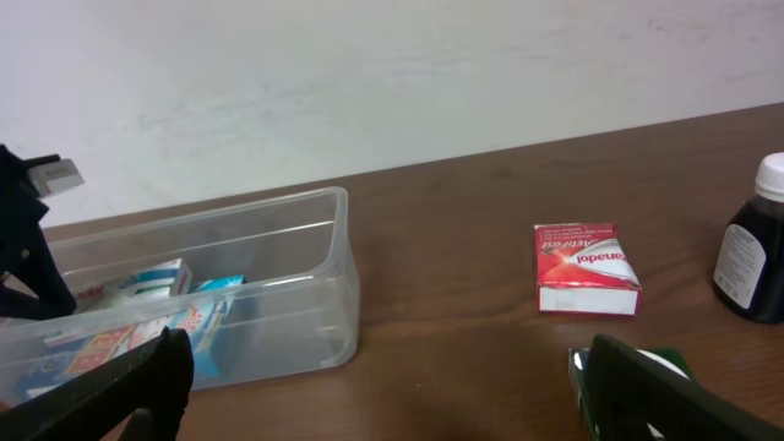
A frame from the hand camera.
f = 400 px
**Question:** If this photo were flipped horizontally, which side would the container at (273, 239) be on, right or left?
**Answer:** right

**Question:** To move the red-and-white box at (586, 279) away from the middle of the image, do I slide it right or left?
**Answer:** right

